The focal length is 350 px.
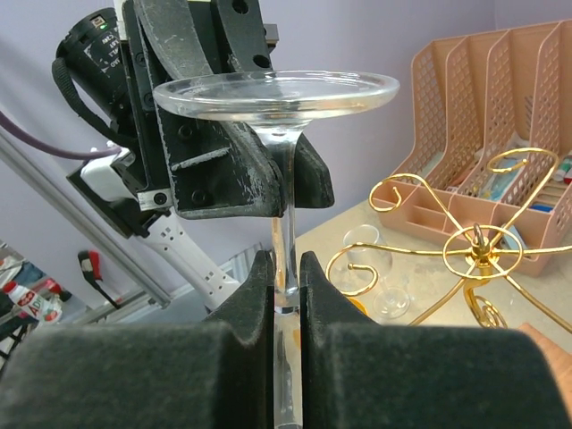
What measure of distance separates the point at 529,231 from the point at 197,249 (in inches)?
22.20

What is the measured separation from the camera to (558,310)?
51.4cm

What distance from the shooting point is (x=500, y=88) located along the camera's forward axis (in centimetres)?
67.0

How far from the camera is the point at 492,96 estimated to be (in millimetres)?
664

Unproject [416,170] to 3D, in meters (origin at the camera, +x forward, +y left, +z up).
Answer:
(0.812, -0.290, 0.114)

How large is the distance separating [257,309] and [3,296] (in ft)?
4.784

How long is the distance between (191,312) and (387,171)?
62.6cm

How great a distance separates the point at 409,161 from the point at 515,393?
0.820m

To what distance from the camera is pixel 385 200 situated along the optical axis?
0.784 metres

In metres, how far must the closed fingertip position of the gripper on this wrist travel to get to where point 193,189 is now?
0.054

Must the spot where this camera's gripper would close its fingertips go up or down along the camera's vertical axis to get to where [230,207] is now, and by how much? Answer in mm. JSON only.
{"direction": "up", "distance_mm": 20}

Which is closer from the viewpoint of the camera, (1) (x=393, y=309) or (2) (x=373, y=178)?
(1) (x=393, y=309)

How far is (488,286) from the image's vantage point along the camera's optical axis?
0.590m

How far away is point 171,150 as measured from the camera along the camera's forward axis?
15.7cm

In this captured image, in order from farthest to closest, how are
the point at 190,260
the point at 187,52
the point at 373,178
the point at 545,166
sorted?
1. the point at 373,178
2. the point at 545,166
3. the point at 190,260
4. the point at 187,52

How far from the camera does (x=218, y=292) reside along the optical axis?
63.5cm

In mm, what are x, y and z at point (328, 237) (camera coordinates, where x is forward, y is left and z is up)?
(868, -90, -44)

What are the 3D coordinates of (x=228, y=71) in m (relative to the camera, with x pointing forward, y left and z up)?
(0.157, 0.029, 0.066)

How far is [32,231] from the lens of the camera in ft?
3.106

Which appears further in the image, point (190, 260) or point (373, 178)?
point (373, 178)

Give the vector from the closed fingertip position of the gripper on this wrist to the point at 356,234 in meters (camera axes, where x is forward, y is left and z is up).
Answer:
(0.424, -0.106, -0.009)

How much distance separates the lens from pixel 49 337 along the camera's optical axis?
0.112ft

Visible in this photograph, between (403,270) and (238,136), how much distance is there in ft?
2.098

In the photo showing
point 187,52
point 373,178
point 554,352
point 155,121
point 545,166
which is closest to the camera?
point 187,52

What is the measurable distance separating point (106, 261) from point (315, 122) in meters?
0.763

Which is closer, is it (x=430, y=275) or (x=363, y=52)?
(x=430, y=275)

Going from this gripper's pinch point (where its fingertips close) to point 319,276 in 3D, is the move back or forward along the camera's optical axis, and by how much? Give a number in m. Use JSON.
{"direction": "back", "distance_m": 0.039}
